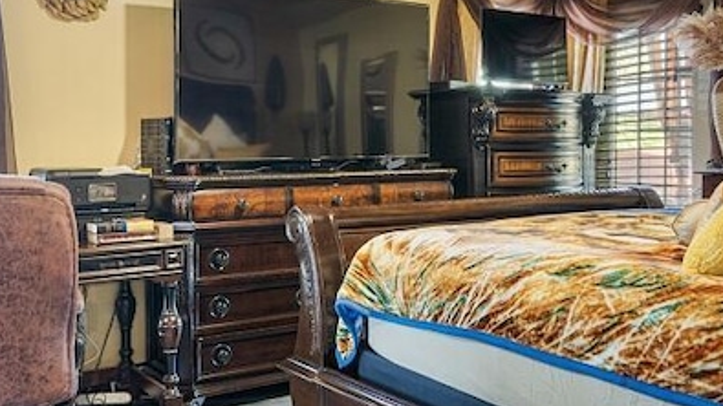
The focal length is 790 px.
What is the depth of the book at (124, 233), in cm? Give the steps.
Opposite edges: (85, 233), (173, 228)
Actual span: about 36.0 cm
Span in the image = sqrt((173 - 85)^2 + (233 - 228)^2) = 88 px
Depth = focal length * actual span / span in the image = 790 * 36.0 / 88 = 323.2 cm
